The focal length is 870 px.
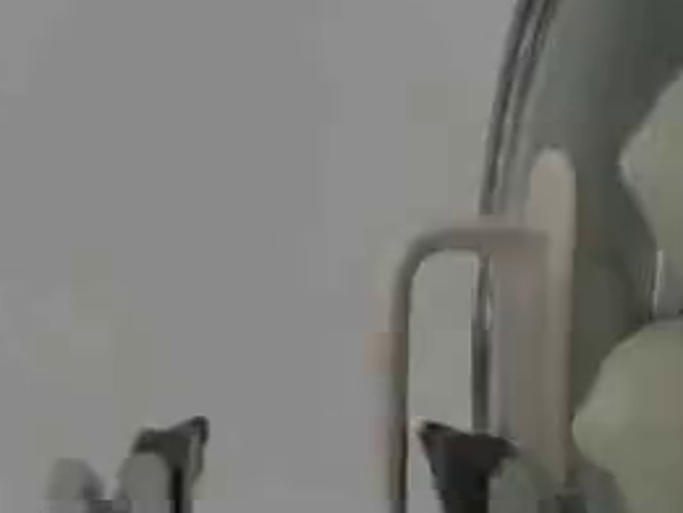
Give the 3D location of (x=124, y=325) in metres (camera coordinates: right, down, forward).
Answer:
(-0.130, 0.041, 0.508)

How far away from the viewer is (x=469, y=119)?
522mm

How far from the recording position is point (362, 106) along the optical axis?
1.692 feet

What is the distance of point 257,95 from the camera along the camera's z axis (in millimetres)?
510

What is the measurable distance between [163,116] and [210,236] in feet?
0.251

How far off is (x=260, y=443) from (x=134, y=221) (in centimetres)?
15.2

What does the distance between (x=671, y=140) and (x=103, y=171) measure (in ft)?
1.146

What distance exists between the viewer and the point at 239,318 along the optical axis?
514 millimetres

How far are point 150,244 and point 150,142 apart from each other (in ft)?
0.198

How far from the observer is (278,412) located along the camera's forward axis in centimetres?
51.5

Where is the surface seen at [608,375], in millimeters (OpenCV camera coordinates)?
(89, 40, 298)

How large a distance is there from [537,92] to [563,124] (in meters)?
0.015

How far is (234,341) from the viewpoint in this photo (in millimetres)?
514

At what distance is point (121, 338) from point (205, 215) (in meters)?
0.089

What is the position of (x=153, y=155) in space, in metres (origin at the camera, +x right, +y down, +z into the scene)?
(-0.112, -0.060, 0.504)

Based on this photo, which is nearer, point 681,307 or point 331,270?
point 681,307

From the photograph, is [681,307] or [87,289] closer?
[681,307]

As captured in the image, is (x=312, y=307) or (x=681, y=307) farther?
(x=312, y=307)

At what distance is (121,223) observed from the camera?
504 millimetres

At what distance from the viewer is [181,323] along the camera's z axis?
1.679ft

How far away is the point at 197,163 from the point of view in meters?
0.508
